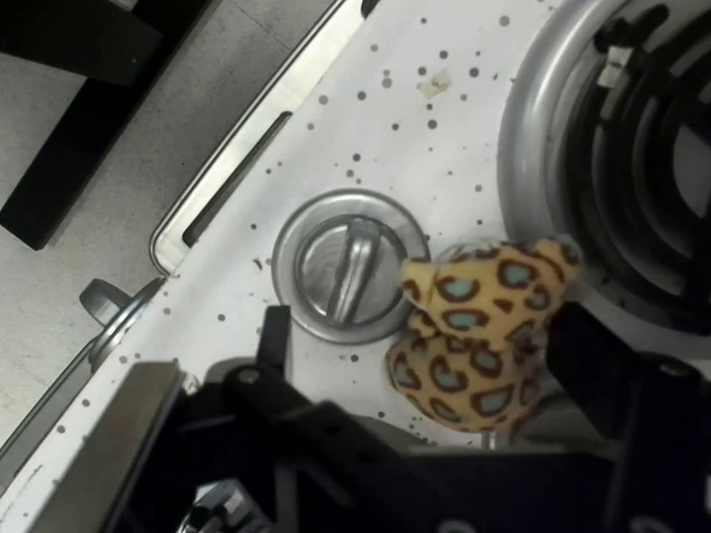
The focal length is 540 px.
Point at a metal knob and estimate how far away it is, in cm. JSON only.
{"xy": [350, 266], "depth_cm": 18.3}
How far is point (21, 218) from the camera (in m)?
0.742
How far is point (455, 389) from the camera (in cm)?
15.6
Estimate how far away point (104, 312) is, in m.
0.241
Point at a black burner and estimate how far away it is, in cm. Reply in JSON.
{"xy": [695, 163], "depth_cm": 16.7}
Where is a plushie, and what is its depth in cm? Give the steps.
Location: (473, 340)
Edges: (438, 423), (500, 244)
Size in pixels = √((500 − 438)² + (423 − 244)²) = 189 px
True size ≈ 5.7 cm
Distance = focal length × true size / size in pixels = 540 × 5.7 / 189 = 16.3 cm
